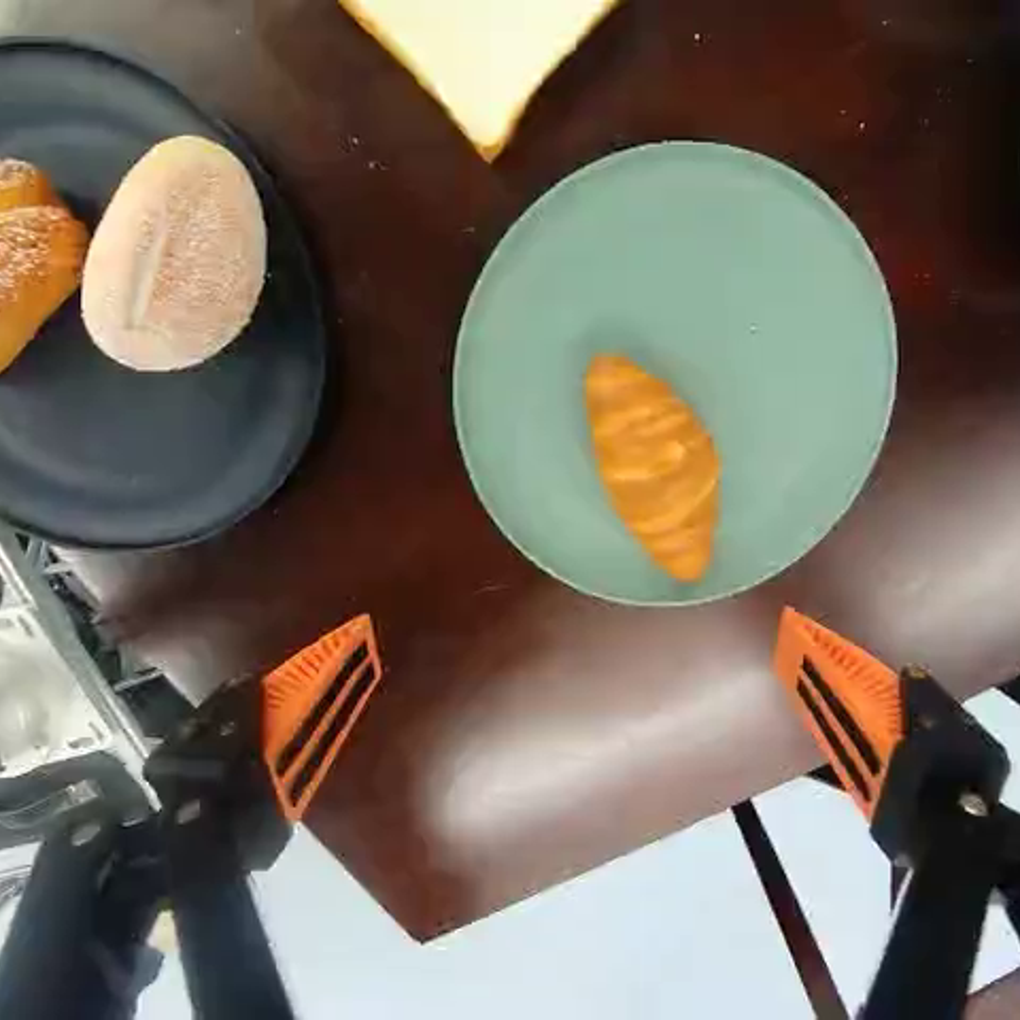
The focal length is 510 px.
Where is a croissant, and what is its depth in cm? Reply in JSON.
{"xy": [653, 466], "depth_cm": 27.7}
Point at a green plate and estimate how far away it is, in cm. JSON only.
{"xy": [791, 319], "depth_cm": 29.1}
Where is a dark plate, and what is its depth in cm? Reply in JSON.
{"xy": [154, 477], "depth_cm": 29.7}
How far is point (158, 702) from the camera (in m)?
0.736
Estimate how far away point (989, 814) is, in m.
0.107
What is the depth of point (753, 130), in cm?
27.2
